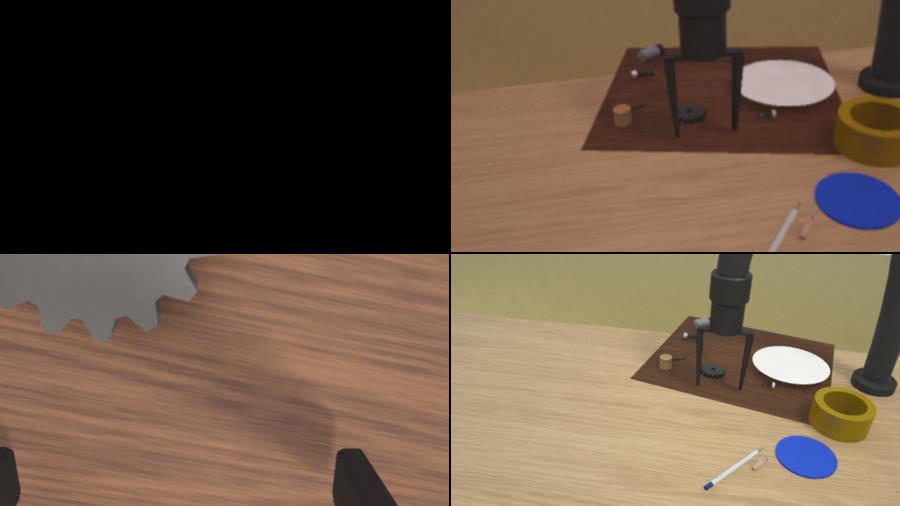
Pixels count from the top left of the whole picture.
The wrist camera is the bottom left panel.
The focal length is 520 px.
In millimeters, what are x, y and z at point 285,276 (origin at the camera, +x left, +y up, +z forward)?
(-14, 24, 119)

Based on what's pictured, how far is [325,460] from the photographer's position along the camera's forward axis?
0.139m

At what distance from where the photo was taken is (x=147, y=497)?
0.468 ft

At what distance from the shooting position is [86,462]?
13.8 cm

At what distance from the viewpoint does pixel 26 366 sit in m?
0.126

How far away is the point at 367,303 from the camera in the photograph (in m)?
0.122

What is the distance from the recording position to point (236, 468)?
5.50 inches

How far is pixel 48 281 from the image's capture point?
0.357ft

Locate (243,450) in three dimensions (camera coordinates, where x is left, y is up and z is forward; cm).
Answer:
(-0.5, -1.9, 13.7)

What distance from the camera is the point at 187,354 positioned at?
126mm

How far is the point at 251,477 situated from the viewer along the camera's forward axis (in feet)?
0.462

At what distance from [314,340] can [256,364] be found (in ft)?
0.050

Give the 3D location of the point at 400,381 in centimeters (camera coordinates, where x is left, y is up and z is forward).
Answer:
(-4.4, 0.0, 13.1)
